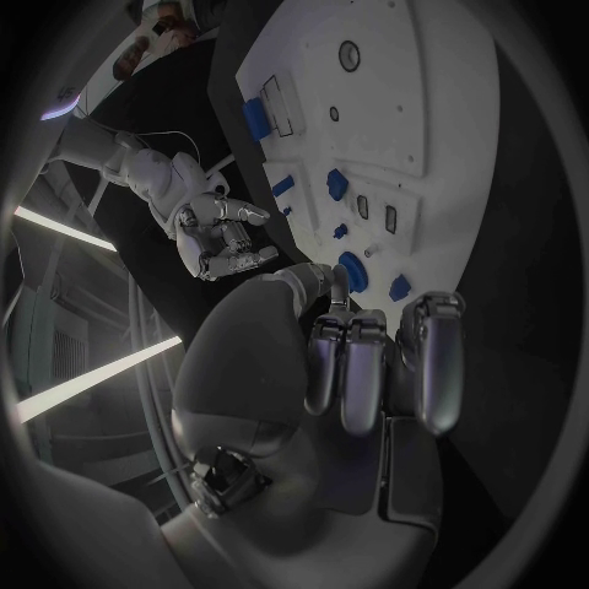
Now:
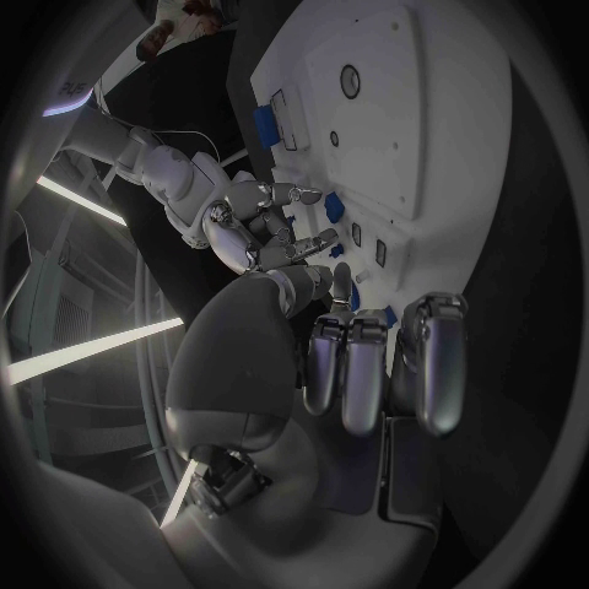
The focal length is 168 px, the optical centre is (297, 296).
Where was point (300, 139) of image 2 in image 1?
[295, 122]
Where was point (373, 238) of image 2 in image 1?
[382, 206]
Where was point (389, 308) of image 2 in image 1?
[401, 277]
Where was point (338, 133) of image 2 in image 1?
[337, 108]
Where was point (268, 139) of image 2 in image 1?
[258, 131]
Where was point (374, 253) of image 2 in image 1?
[383, 221]
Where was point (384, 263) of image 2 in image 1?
[395, 228]
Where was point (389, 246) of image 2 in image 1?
[399, 209]
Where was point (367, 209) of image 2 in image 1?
[372, 178]
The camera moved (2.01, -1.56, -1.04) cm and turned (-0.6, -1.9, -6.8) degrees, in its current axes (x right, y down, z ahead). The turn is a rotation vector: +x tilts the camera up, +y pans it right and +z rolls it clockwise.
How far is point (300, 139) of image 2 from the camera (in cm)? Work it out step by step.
Same point in image 1: (295, 122)
Lens distortion: too large to triangulate
Depth ~ 17.5 cm
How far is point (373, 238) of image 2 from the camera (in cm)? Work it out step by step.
Same point in image 1: (382, 206)
Lens distortion: too large to triangulate
Depth ~ 14.8 cm
